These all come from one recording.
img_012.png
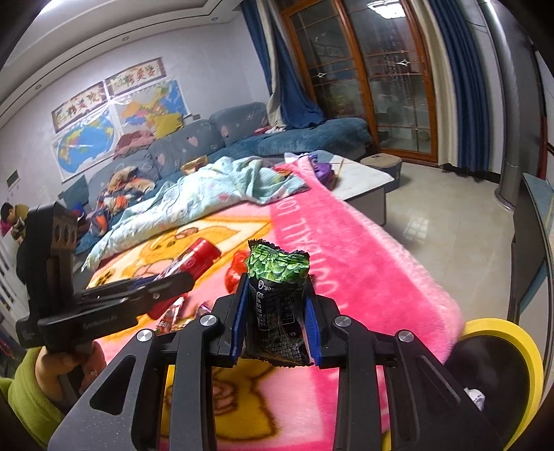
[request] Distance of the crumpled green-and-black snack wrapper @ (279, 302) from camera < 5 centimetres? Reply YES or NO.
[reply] NO.
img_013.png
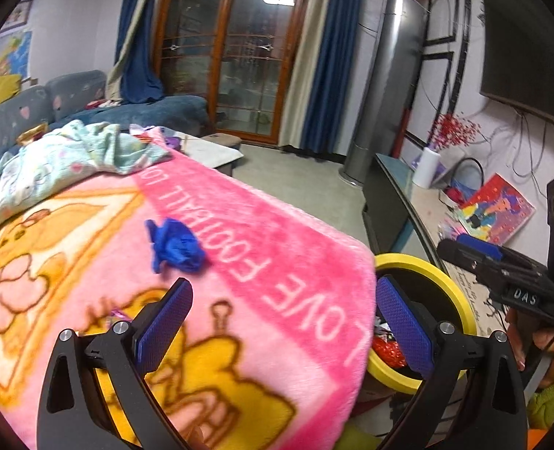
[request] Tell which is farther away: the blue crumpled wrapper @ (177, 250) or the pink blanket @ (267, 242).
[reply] The pink blanket.
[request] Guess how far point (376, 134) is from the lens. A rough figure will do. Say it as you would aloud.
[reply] One hundred sixty-one centimetres.
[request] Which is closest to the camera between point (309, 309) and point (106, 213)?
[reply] Point (309, 309).
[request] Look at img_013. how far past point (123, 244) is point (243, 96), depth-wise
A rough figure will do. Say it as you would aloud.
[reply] One hundred ninety-four centimetres.
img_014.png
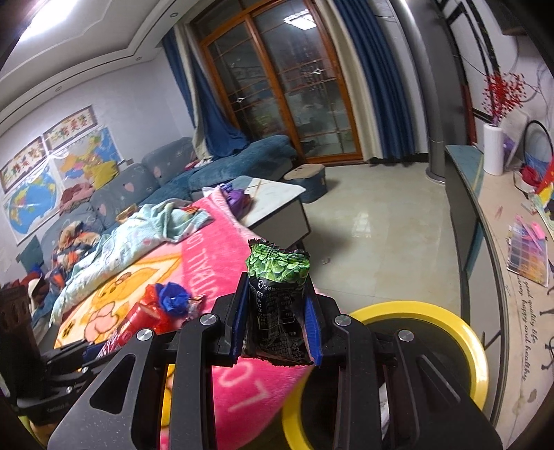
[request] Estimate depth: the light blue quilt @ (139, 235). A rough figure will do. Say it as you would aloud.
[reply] Sixty-one centimetres.
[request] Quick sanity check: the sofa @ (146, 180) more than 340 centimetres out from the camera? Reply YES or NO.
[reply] NO.
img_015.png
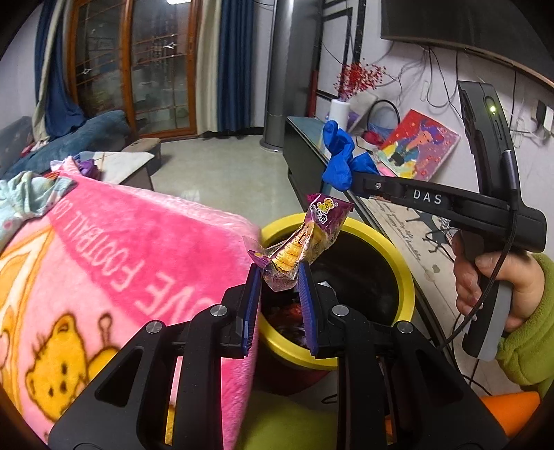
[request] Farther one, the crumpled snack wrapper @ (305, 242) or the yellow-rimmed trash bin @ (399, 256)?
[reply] The yellow-rimmed trash bin.
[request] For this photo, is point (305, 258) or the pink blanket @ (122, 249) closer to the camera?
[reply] Point (305, 258).
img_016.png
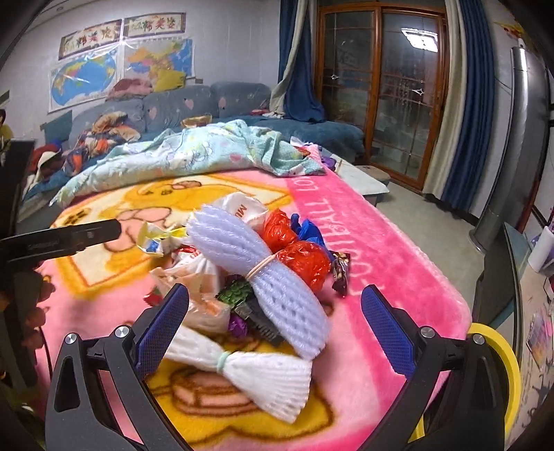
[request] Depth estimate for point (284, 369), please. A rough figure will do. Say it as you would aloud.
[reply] Thirteen centimetres.
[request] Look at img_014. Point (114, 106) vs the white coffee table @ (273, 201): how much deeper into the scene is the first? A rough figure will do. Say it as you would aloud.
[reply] One hundred fifteen centimetres.
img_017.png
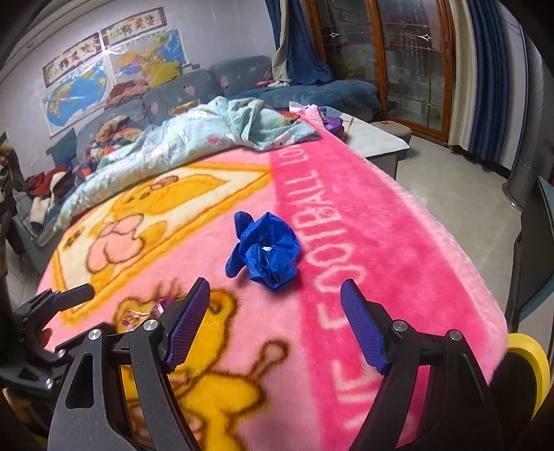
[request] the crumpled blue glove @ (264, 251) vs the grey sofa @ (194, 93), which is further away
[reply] The grey sofa.
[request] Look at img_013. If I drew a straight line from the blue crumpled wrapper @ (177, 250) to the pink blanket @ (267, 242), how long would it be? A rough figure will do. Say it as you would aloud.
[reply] Twelve centimetres.
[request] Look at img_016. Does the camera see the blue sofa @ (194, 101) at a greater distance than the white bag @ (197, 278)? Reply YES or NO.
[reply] YES.
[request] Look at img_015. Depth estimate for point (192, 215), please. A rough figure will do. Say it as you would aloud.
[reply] Twenty-nine centimetres.
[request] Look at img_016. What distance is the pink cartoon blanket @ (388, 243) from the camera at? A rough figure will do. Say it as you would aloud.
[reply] Thirty-one centimetres.
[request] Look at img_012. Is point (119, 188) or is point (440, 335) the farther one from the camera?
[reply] Point (119, 188).
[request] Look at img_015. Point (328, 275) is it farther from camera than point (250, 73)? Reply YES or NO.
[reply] NO.
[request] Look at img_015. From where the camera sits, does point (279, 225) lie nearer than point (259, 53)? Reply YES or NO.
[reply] YES.
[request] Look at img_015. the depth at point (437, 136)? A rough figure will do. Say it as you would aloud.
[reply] Fifty-nine centimetres.
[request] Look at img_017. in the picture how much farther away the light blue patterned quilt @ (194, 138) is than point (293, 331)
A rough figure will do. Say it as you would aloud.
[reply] Twenty-nine centimetres.
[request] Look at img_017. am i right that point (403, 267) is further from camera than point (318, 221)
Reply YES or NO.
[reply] NO.
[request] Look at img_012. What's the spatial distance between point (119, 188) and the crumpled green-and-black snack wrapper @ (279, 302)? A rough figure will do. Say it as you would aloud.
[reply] Two hundred thirty centimetres.
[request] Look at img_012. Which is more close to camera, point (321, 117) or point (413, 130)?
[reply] Point (413, 130).
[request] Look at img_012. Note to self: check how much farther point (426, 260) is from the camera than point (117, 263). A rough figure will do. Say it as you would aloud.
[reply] Thirty-three centimetres.
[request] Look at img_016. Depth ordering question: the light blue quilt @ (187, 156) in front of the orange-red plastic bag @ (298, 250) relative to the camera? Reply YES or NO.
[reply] NO.
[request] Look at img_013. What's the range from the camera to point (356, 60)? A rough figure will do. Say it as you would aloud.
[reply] One hundred fifty-eight centimetres.
